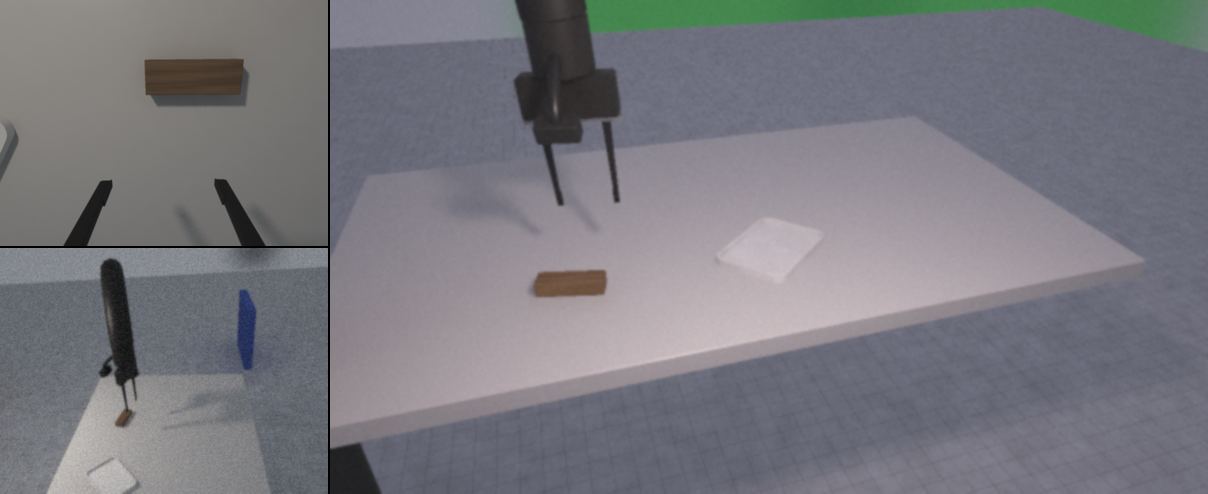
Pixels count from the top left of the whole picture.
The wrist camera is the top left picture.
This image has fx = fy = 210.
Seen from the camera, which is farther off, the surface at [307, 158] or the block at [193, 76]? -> Farther: the surface at [307, 158]
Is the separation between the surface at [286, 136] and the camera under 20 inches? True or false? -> True
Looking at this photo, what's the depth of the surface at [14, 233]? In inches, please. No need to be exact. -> Around 11 inches.
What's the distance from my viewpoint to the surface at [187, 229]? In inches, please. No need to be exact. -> Somewhere near 11 inches.
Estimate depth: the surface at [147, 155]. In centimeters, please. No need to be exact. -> I'd estimate 24 centimeters.
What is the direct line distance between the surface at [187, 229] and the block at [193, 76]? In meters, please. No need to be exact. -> Just about 0.19 meters.
